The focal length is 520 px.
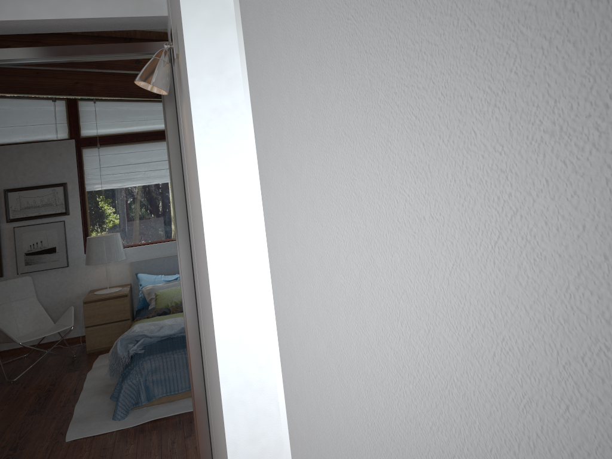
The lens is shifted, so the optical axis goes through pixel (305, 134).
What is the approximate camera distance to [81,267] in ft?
18.8

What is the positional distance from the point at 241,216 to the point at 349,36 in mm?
1250

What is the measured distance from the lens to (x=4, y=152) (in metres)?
5.65

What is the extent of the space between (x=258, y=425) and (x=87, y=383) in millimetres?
3390

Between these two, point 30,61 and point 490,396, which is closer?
point 490,396

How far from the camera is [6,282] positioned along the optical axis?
513cm

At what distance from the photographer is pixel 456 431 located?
8.9 inches

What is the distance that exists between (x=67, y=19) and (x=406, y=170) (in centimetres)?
220

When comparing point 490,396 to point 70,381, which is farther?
point 70,381

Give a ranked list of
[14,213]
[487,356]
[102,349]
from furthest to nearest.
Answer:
[14,213] > [102,349] > [487,356]

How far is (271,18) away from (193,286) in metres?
1.91

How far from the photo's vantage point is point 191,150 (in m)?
1.64

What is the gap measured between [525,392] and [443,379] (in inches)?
2.3

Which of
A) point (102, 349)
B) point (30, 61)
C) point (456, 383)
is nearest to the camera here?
point (456, 383)

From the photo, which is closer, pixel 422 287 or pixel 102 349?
pixel 422 287

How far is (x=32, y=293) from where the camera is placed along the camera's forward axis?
17.3 ft

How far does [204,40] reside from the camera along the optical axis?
1526 mm

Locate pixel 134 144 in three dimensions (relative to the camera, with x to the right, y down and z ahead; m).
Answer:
(-2.02, 0.12, 6.13)

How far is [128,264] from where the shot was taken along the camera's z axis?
5861mm

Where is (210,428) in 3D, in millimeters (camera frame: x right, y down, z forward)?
(-391, 1199, 2127)

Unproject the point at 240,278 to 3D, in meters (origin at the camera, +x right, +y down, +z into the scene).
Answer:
(-0.19, 0.41, 1.48)

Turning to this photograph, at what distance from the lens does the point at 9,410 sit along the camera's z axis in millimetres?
3851

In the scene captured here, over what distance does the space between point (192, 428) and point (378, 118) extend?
138 inches
